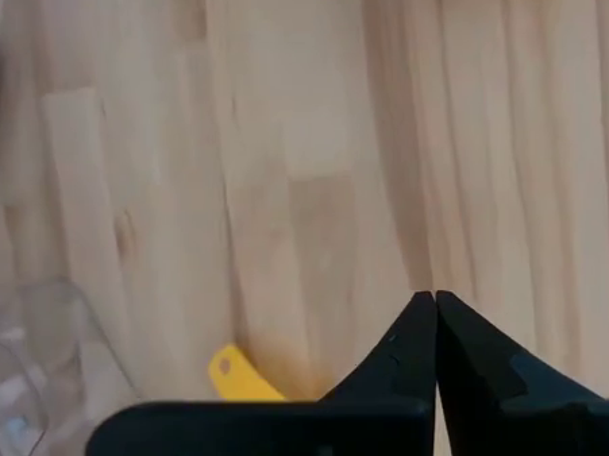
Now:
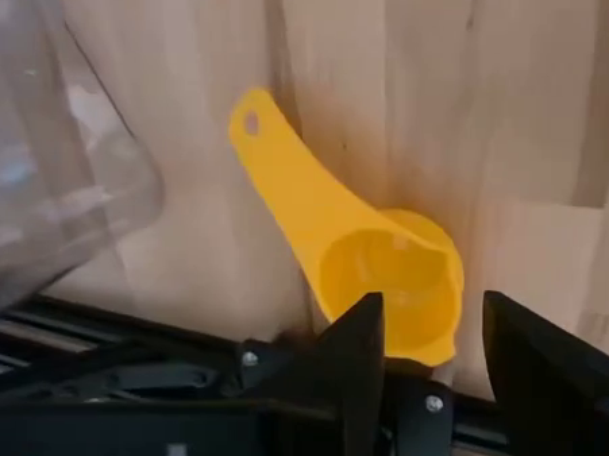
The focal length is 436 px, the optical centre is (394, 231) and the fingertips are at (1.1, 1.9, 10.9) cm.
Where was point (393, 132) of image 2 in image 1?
[314, 357]
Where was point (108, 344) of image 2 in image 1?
out of view
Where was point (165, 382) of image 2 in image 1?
out of view
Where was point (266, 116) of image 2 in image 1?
[235, 360]
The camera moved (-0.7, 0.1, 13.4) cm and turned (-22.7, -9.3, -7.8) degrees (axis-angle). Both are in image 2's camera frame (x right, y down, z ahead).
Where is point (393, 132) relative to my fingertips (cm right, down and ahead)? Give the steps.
Same point in image 1: (314, 357)
Lens distortion: small
Without the rotation = (314, 357) rotated by (22.7, 9.3, 7.8) degrees = (384, 174)
Parallax in y = 174 - 132 = 42 px
Pixels from centre = 174 - 231 = -57 px
Depth = (focal length · move down - pixels from centre · move ahead) / parallax = (436 · 0.1 - (-57) · 13.4) / 42 = (43.6 - (-763.8)) / 42 = 807.4 / 42 = 19.2 cm
Right of the camera = (x - centre x) · depth / focal length = (393 - 394) · 19.2 / 436 = 0.0 cm
Down from the camera = (y - centre y) · depth / focal length = (132 - 231) · 19.2 / 436 = -4.4 cm
Offset = (right, down, depth) - fingertips = (0.0, -4.4, 19.2) - (1.1, 1.9, 10.9) = (-1.1, -6.3, 8.3) cm
Would the fingertips close on that exact spot? no
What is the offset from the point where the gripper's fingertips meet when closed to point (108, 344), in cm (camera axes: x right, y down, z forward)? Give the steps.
Same point in image 1: out of view, so can't triangulate
Depth ≈ 28.3 cm
Right of the camera ≈ -18.7 cm
Down from the camera ≈ 7.4 cm
Offset = (right, down, depth) - fingertips = (-18.7, 7.4, 28.3) - (1.1, 1.9, 10.9) = (-19.8, 5.5, 17.4) cm
Would the fingertips close on that exact spot? no
